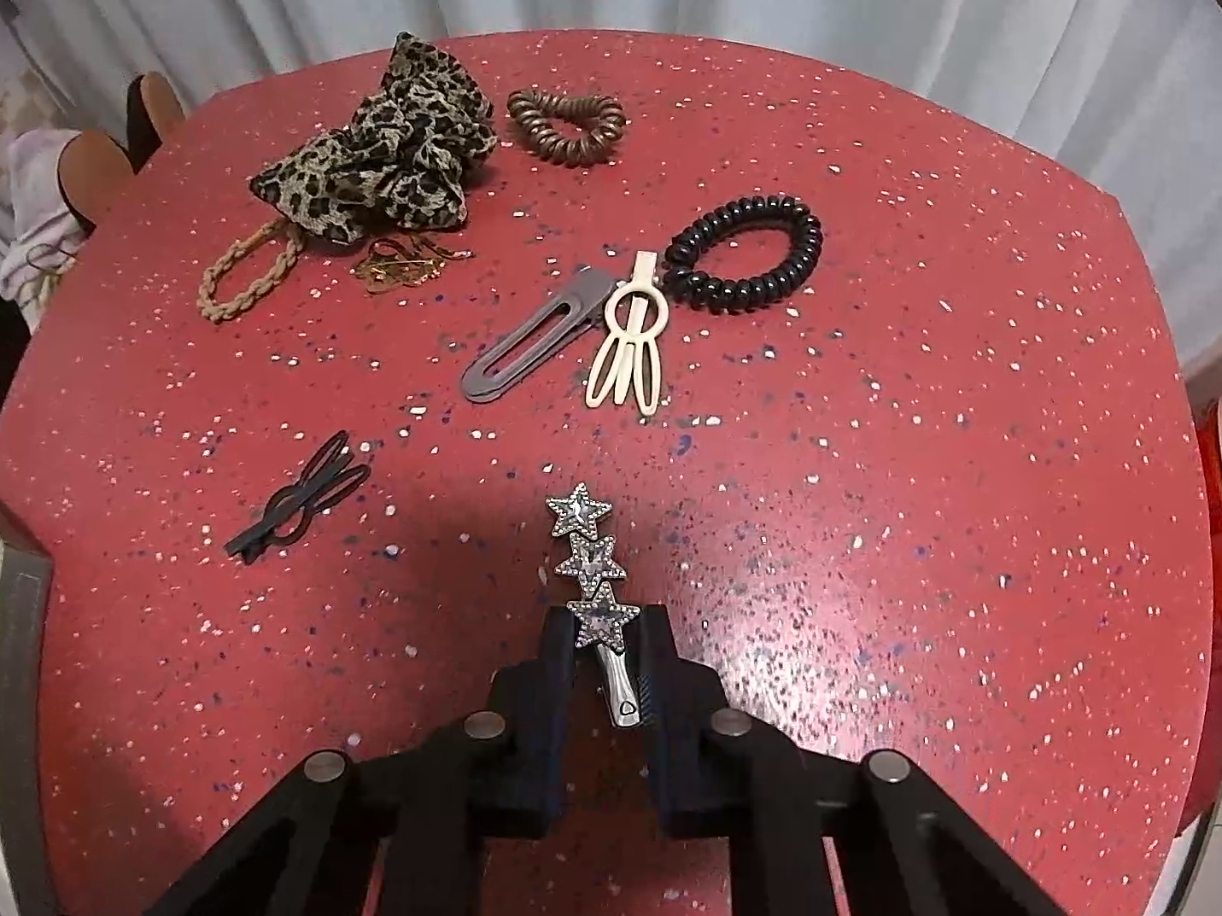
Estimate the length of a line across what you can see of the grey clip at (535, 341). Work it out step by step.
True size ≈ 5.8 cm
Opposite edges: (469, 399), (611, 277)
Size in pixels = √((611 - 469)² + (399 - 277)²) = 187 px
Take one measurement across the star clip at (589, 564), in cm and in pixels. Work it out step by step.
True size ≈ 1.5 cm
Opposite edges: (573, 534), (601, 584)
Size in pixels = √((601 - 573)² + (584 - 534)²) = 57 px
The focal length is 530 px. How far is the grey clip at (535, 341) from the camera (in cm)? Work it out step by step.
Depth = focal length · true size / size in pixels = 530 · 5.8 / 187 = 16.4 cm
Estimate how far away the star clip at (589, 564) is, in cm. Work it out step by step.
Depth = focal length · true size / size in pixels = 530 · 1.5 / 57 = 13.9 cm
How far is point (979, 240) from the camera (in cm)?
17.1
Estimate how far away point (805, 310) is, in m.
0.160
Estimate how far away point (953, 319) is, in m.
0.158
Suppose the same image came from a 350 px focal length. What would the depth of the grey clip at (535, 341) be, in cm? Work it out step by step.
Depth = focal length · true size / size in pixels = 350 · 5.8 / 187 = 10.9 cm
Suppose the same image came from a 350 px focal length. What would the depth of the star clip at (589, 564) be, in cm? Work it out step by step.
Depth = focal length · true size / size in pixels = 350 · 1.5 / 57 = 9.2 cm
